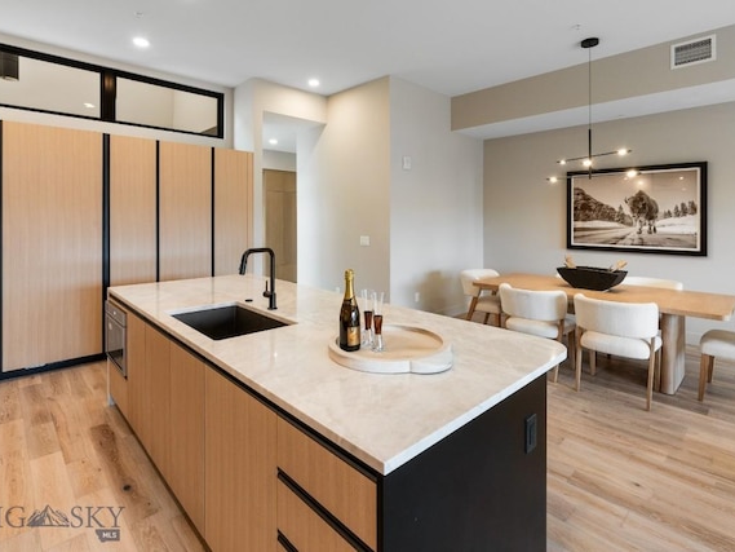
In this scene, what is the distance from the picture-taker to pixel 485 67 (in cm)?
461

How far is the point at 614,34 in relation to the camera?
12.3ft

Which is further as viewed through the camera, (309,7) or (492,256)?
(492,256)

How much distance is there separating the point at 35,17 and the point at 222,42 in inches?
56.6

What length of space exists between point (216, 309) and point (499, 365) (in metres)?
1.67

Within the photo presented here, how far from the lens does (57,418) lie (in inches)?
117

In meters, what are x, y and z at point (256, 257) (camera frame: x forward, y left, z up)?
(5.57, 1.45, 0.24)

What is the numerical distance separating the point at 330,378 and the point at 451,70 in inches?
174

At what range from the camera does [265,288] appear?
270 cm

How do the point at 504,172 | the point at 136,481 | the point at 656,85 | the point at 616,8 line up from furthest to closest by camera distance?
1. the point at 504,172
2. the point at 656,85
3. the point at 616,8
4. the point at 136,481

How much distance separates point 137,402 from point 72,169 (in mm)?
2614

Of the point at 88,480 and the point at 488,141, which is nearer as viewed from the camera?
the point at 88,480

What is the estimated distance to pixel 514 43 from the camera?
13.0 ft

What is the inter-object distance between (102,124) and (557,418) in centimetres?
501

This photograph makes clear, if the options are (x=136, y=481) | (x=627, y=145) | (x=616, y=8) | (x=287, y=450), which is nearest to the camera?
(x=287, y=450)

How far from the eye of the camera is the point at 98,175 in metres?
4.03

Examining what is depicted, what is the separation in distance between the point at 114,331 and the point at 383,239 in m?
3.04

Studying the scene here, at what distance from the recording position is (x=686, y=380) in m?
3.53

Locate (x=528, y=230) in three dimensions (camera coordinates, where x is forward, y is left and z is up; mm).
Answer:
(5947, -2305, 643)

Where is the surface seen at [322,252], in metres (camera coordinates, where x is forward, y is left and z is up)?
(5.92, 0.63, 0.32)

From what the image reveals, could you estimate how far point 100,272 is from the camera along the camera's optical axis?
4106 mm

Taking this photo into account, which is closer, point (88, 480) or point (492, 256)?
point (88, 480)

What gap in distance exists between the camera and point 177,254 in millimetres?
4541
